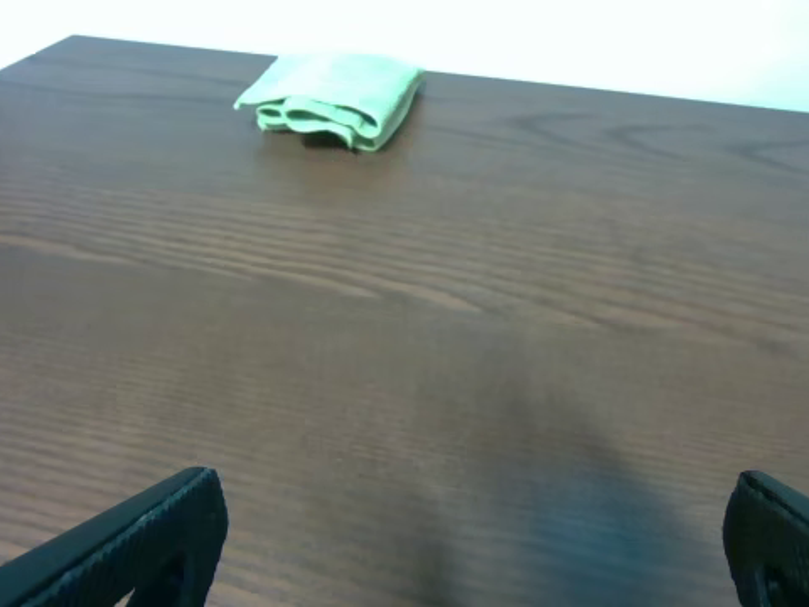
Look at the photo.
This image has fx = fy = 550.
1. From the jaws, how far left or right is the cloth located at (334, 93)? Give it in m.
left: 0.110 m
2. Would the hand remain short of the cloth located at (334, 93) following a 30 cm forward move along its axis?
yep
